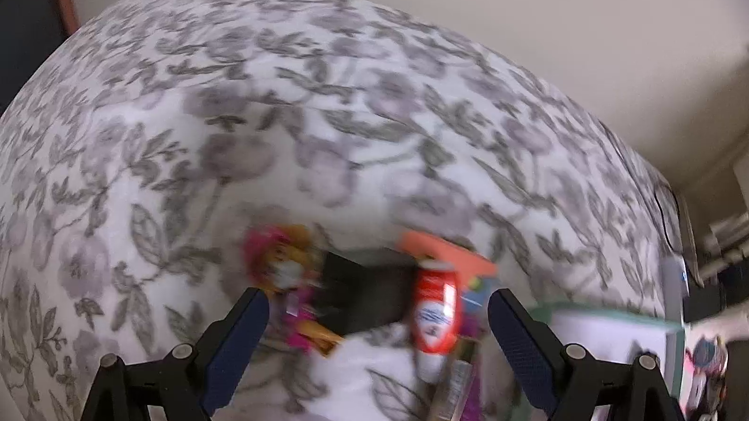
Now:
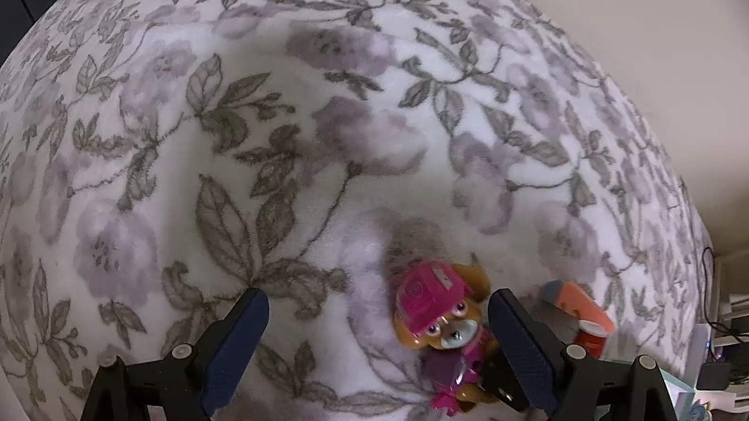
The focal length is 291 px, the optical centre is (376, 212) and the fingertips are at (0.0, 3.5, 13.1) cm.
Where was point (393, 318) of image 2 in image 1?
[251, 276]
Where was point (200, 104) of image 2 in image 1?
[130, 158]
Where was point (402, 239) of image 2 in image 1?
[256, 221]
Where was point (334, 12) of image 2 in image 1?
[217, 72]
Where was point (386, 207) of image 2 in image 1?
[246, 201]
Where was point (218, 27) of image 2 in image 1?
[139, 103]
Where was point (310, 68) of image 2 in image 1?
[197, 119]
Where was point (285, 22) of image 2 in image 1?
[179, 90]
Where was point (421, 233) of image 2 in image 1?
[270, 214]
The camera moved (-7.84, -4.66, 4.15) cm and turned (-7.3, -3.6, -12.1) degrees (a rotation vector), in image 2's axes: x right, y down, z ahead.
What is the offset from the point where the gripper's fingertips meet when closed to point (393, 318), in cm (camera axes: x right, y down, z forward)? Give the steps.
Match in image 1: (251, 276)
Lens distortion: too large to triangulate
Estimated depth ≈ 13.3 cm
Right of the camera ≈ 0.8 cm
Down from the camera ≈ 5.1 cm
From the fingertips = (right, down, depth) - fingertips = (0.8, 5.1, 13.3) - (0.0, 3.5, 13.1) = (0.8, 1.6, 0.2) cm
If I closed now, would that point be between the fingertips? maybe
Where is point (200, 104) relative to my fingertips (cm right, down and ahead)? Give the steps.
Match in image 1: (130, 158)
Lens distortion: too large to triangulate
Estimated depth ≈ 14.1 cm
Right of the camera ≈ -10.5 cm
Down from the camera ≈ -6.4 cm
From the fingertips = (right, down, depth) - fingertips = (-10.5, -6.4, 14.1) - (0.0, 3.5, 13.1) = (-10.5, -9.9, 1.0) cm
If I closed now, would that point be between the fingertips? no
